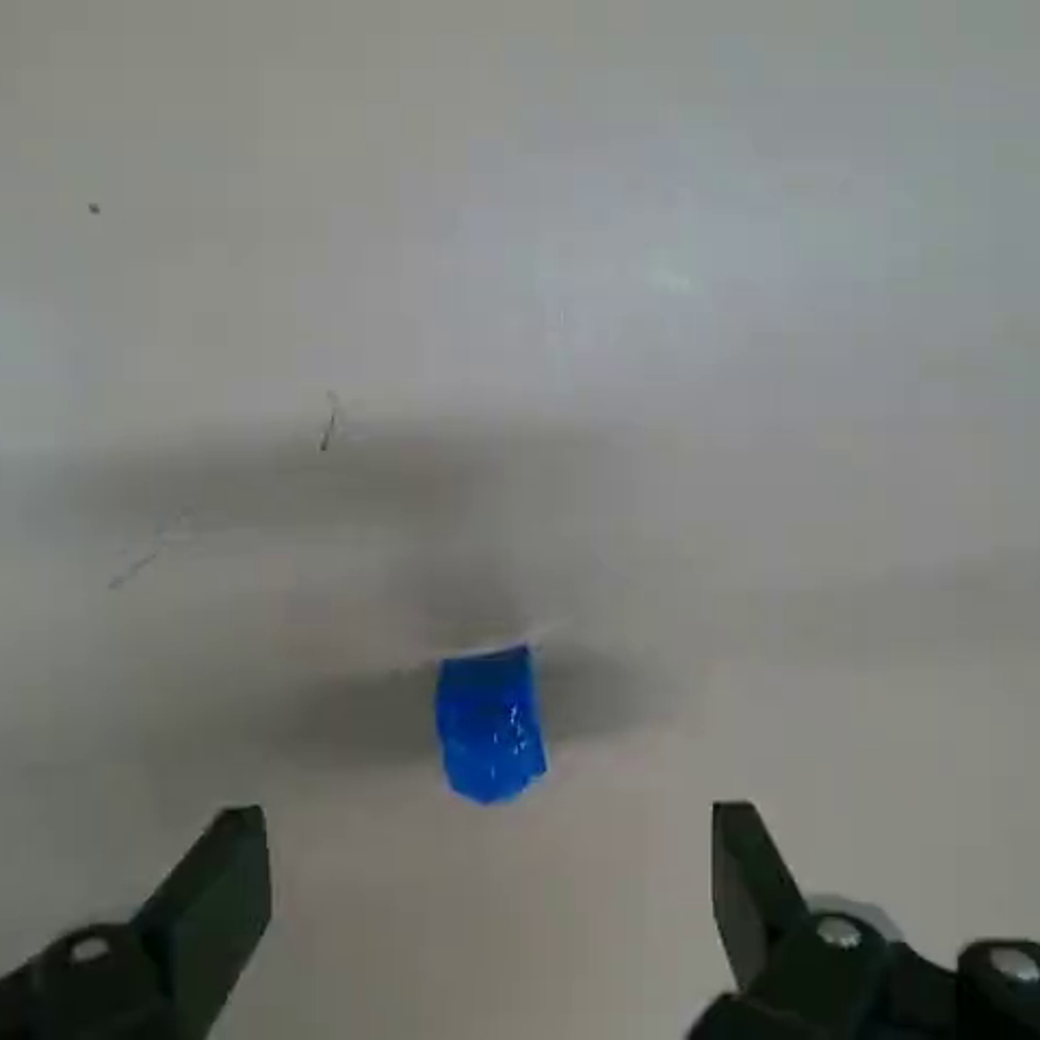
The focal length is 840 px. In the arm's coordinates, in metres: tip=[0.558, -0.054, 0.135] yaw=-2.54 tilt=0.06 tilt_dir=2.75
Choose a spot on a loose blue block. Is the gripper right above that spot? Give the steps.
Loose blue block: pixel (488, 724)
Going straight down, the gripper lands at: (504, 617)
Error right in the picture ~ -0.004 m
Error up in the picture ~ -0.020 m
Picture right, in the arm's axes = (cos(yaw), sin(yaw)) = (cos(-2.54), sin(-2.54)) = (-0.824, -0.566)
Picture up, in the arm's axes = (-sin(yaw), cos(yaw)) = (0.566, -0.824)
Move = error right * picture right + error up * picture up = -0.004 * (-0.824, -0.566) + (-0.020) * (0.566, -0.824) = (-0.008, 0.019) m
Target = tip + move = (0.558, -0.054) + (-0.008, 0.019) = (0.550, -0.035) m
Distance to move = sqrt((-0.008)**2 + 0.019**2) = 0.021 m
Lined up (within 0.02 m)? 0.021 >= 0.02, so no
